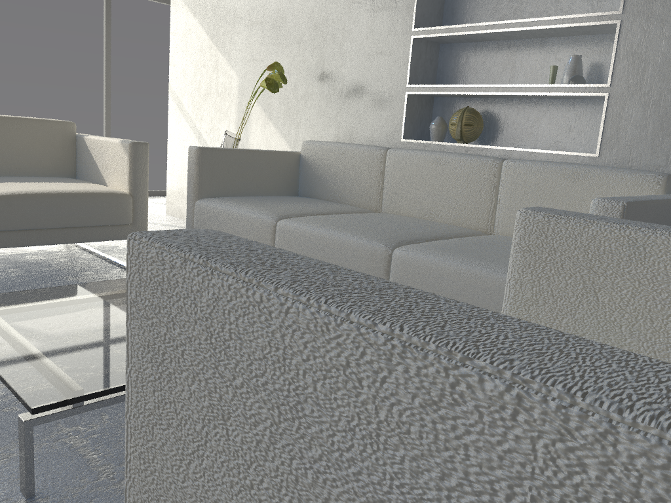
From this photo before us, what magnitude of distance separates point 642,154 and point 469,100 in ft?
3.01

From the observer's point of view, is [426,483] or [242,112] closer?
[426,483]

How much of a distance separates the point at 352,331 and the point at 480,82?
8.62 ft

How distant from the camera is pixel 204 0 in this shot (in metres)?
3.84

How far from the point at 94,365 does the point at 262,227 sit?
1.14 metres

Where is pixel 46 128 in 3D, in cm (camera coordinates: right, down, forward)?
(-141, -60, 285)

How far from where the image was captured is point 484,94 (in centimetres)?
246

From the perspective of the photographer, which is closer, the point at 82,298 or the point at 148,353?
the point at 148,353

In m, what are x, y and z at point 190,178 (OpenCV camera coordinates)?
(-0.65, -0.33, 2.61)

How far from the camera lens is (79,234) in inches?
97.2

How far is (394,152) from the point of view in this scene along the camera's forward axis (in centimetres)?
254

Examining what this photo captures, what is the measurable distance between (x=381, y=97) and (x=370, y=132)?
0.18 m

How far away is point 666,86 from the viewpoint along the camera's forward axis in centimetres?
198

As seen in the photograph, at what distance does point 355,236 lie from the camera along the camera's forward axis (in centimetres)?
193

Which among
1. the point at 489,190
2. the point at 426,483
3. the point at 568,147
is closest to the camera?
the point at 426,483

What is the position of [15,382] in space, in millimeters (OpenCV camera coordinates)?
(-594, 244, 1079)

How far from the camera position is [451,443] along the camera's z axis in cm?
27

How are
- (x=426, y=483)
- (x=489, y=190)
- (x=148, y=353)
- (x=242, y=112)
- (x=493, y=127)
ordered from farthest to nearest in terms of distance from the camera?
(x=242, y=112), (x=493, y=127), (x=489, y=190), (x=148, y=353), (x=426, y=483)

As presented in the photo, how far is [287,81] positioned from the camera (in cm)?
333

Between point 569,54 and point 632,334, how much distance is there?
1914 millimetres

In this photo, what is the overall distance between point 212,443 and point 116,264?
8.33 feet

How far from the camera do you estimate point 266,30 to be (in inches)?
135

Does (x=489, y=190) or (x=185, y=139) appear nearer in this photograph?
(x=489, y=190)
